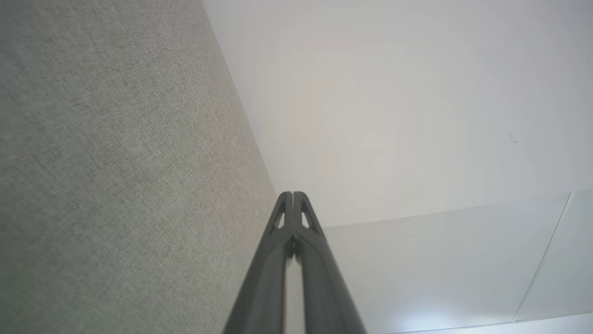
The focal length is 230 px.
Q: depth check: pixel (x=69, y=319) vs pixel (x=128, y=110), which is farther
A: pixel (x=128, y=110)
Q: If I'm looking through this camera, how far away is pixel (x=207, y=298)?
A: 20.4 cm
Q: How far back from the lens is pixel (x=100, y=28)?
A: 16.1 cm
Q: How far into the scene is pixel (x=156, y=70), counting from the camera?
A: 20.7 cm
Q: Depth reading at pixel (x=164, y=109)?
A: 20.5 cm
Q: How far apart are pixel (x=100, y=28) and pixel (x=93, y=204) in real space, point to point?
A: 13.0 cm
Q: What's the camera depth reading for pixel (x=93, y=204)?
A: 13.4 cm
